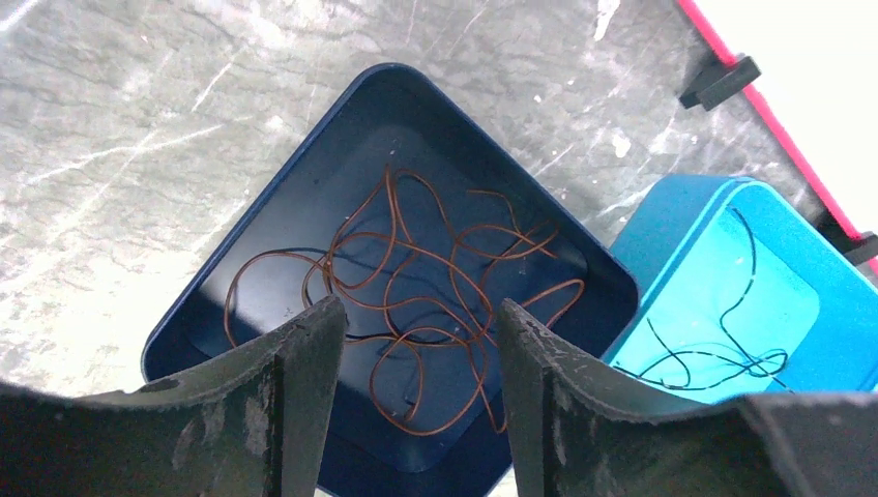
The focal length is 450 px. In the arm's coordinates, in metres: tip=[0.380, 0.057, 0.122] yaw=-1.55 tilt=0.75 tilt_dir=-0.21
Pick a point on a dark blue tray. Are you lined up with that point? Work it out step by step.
Dark blue tray: pixel (259, 249)
Going straight down, the gripper lands at: (385, 250)
Offset right in the picture ≈ -0.069 m
Offset up in the picture ≈ 0.002 m
Picture right, in the arm's axes = (cos(yaw), sin(yaw)) = (cos(-1.55), sin(-1.55)) = (0.021, -1.000)
Picture up, in the arm's axes = (-sin(yaw), cos(yaw)) = (1.000, 0.021)
Move = offset right * picture right + offset up * picture up = -0.069 * (0.021, -1.000) + 0.002 * (1.000, 0.021) = (0.001, 0.069) m
New position = tip + move = (0.380, 0.057) + (0.001, 0.069) = (0.381, 0.126) m
Length of the move = sqrt(0.001^2 + 0.069^2) = 0.069 m
Lined up (within 0.02 m)? 0.069 >= 0.02, so no
